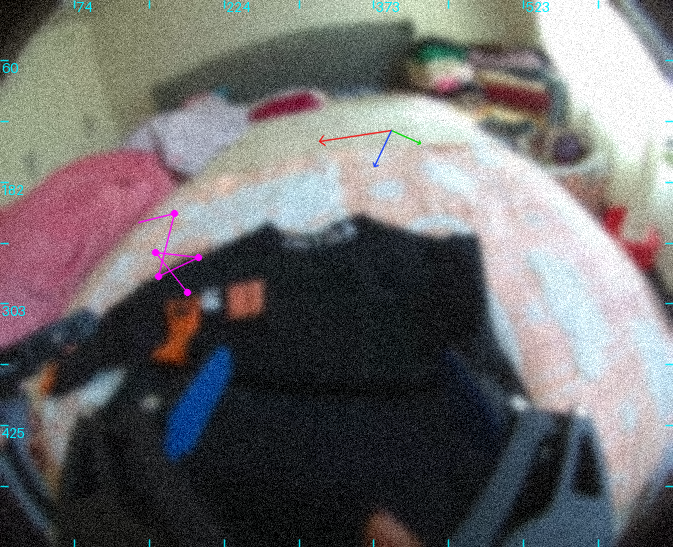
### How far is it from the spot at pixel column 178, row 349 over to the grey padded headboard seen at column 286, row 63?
Approx. 201.9 centimetres

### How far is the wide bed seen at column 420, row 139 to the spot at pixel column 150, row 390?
Approx. 77.1 centimetres

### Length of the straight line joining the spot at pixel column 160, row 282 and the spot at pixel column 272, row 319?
Approx. 20.3 centimetres

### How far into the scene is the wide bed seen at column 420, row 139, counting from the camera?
Approx. 61.1 centimetres

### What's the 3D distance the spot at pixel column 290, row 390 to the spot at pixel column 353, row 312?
Approx. 9.2 centimetres

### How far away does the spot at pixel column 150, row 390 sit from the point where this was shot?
Approx. 19.6 centimetres

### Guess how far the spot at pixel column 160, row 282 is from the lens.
Approx. 31.1 centimetres

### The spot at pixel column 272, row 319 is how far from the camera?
Approx. 24.6 centimetres

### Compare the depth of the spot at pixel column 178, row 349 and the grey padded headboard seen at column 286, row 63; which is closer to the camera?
The spot at pixel column 178, row 349

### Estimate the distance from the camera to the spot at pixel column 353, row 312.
Approx. 24.0 centimetres

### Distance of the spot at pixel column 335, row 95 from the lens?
Approx. 141.8 centimetres

